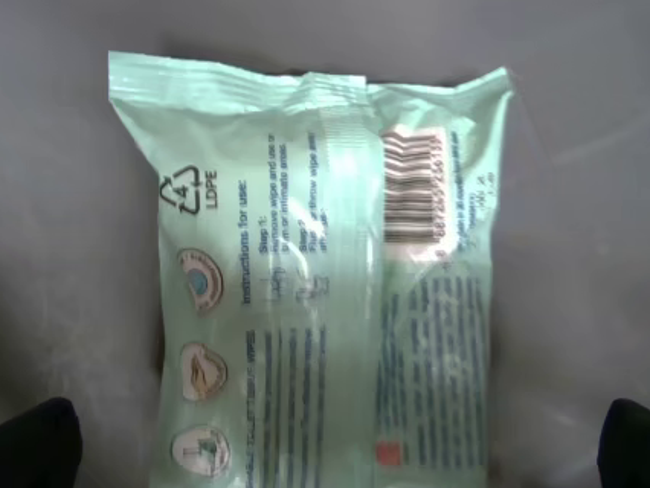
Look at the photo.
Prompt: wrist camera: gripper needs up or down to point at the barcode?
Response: Up.

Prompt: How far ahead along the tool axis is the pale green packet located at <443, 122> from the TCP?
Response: 4.6 centimetres.

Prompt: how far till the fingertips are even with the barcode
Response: 3.6 centimetres.

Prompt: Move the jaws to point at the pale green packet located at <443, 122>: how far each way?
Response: 2.7 centimetres to the right, 4.9 centimetres up.

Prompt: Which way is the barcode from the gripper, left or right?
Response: Right.

